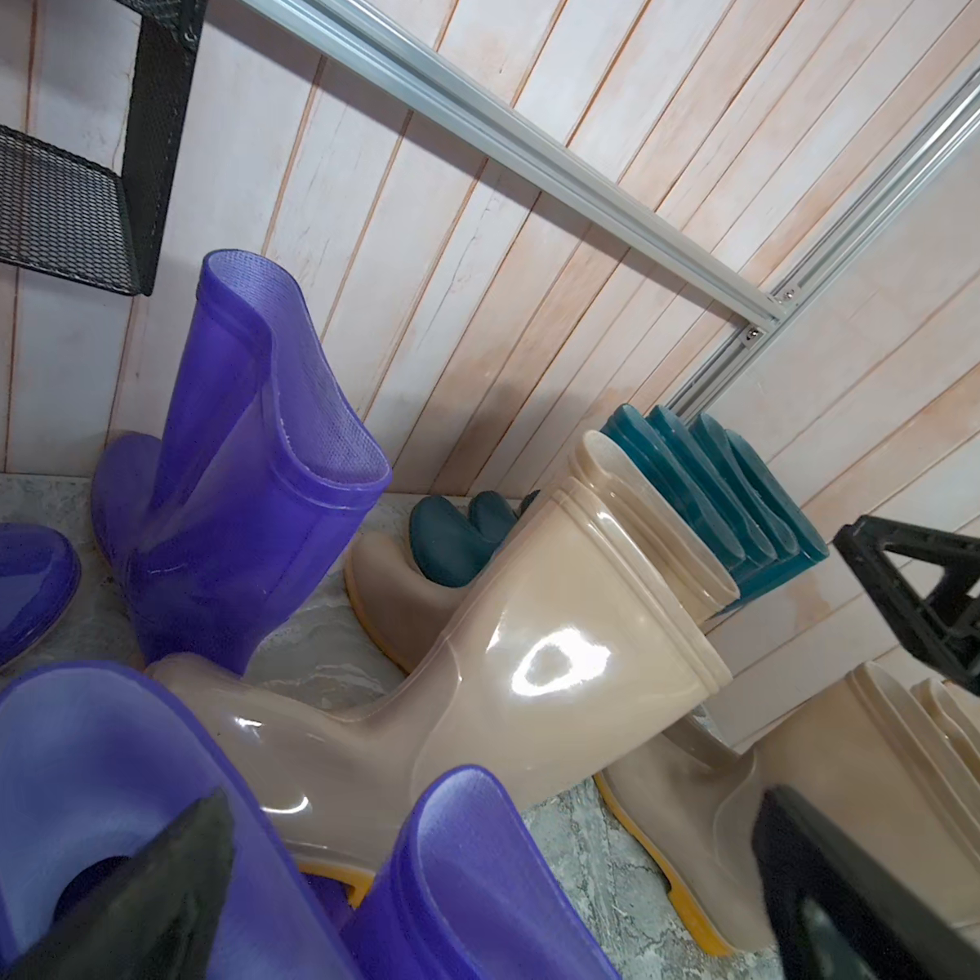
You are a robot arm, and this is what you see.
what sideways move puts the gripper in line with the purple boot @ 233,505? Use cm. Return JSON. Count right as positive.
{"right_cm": -12.2}
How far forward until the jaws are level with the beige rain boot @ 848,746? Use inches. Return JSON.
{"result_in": 8.9}
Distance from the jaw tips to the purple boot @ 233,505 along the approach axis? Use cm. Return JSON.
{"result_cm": 16.6}
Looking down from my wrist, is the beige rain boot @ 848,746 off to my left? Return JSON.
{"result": false}
